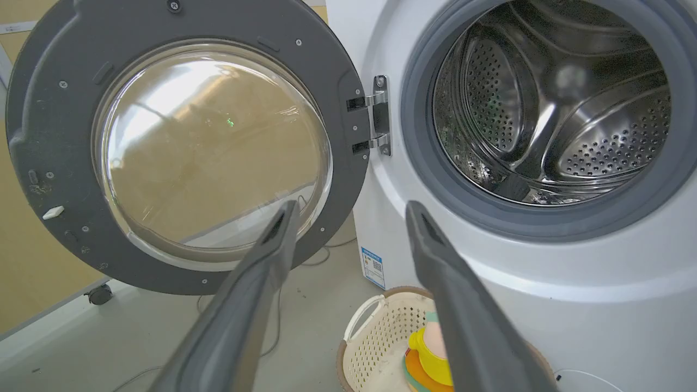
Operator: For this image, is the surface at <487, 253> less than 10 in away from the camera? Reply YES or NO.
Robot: NO
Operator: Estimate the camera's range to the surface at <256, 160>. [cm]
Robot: Somewhere near 38.8 cm.
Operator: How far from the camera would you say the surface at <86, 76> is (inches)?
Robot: Looks like 10.8 in.
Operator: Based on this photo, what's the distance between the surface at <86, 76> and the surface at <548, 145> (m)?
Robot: About 0.845 m, straight-line.
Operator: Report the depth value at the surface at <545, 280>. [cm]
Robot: Roughly 38.2 cm from the viewpoint.
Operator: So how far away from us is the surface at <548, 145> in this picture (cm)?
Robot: Roughly 62.9 cm.
